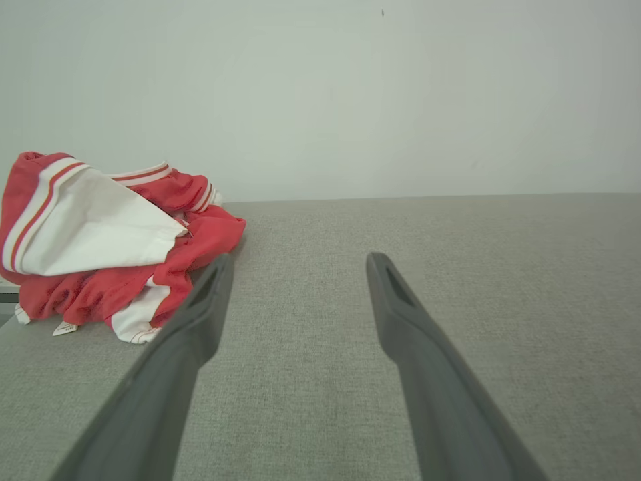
Input: What depth would a depth sensor at the camera report for pixel x=419, y=88 in inches?
Output: 22.5
Input: Between pixel x=455, y=323 and pixel x=277, y=207, how much farther out is the latter in inches?
Output: 8.5
Input: What distance is pixel x=168, y=266 from the camera at in inches?
Output: 10.1
Input: Could you work out the distance between pixel x=419, y=88 and pixel x=277, y=207 in inches?
Output: 13.1
Input: what depth is pixel x=478, y=278 at
(in inches)
Output: 11.4
